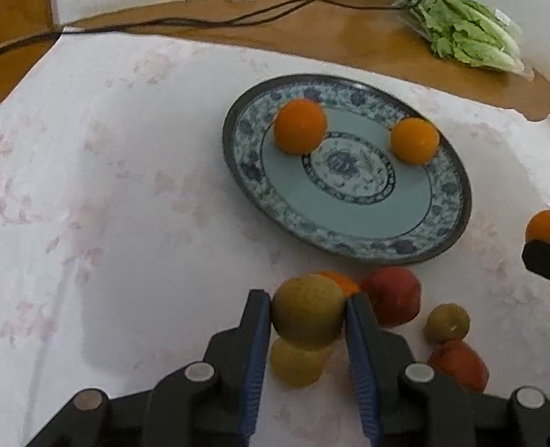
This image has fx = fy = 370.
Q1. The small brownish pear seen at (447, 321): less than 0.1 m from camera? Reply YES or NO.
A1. NO

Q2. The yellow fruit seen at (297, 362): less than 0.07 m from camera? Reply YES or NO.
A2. NO

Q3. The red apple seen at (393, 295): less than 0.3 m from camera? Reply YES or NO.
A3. YES

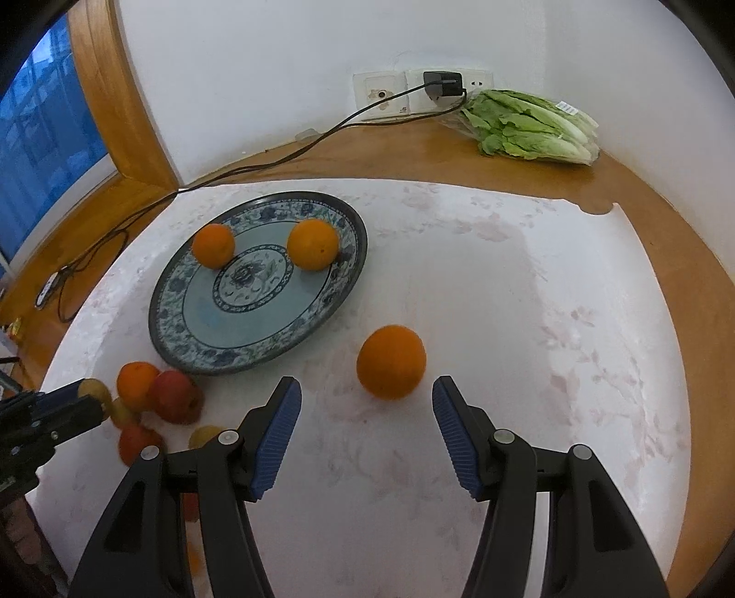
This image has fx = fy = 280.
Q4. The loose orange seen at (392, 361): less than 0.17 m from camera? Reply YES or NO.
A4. YES

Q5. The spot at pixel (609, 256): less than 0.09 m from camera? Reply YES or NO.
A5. NO

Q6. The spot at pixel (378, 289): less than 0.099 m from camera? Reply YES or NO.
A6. NO

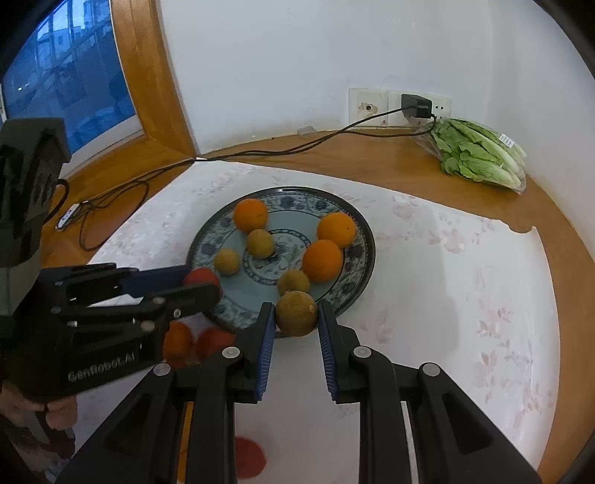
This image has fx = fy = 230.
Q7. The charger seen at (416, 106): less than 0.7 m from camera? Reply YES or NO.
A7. YES

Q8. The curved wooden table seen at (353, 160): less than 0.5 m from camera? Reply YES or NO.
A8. YES

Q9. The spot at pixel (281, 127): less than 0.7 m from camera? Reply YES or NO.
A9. YES

